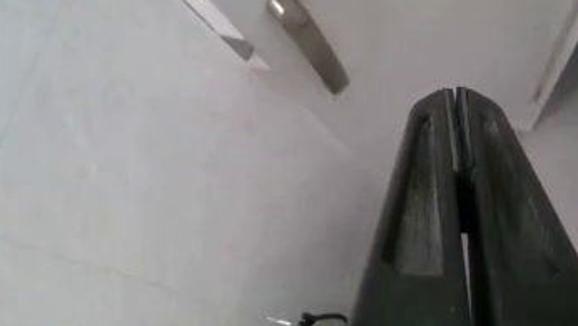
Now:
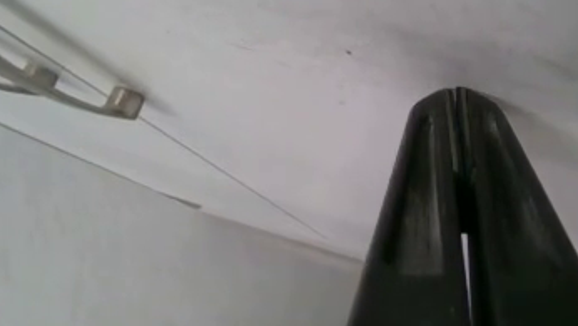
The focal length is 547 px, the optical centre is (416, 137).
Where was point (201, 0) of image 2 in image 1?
out of view
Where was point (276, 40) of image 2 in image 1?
out of view
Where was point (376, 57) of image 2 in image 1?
out of view
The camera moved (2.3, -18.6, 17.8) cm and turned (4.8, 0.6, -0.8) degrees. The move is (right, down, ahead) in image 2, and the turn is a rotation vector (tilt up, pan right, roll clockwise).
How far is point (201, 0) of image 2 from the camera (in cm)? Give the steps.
In image 1: out of view, so can't triangulate
Depth ≈ 16.9 cm
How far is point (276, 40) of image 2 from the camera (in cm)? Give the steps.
In image 1: out of view, so can't triangulate
Depth ≈ 18.0 cm
